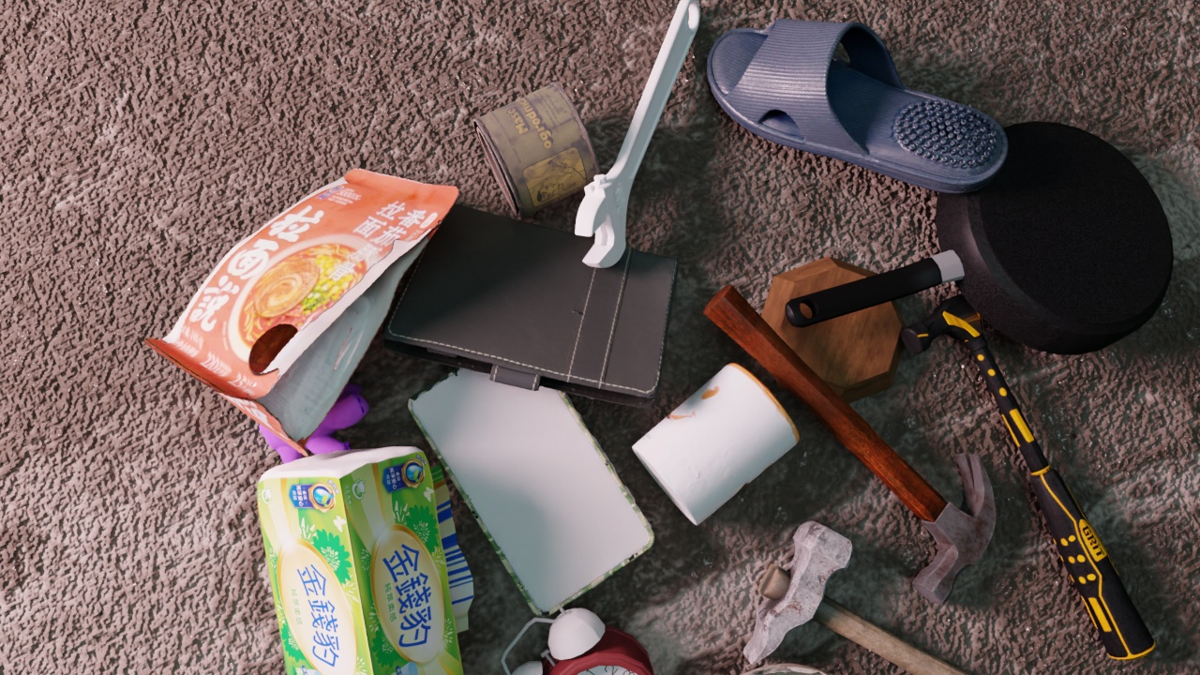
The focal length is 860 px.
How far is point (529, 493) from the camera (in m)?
0.66
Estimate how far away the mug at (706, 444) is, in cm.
67.8
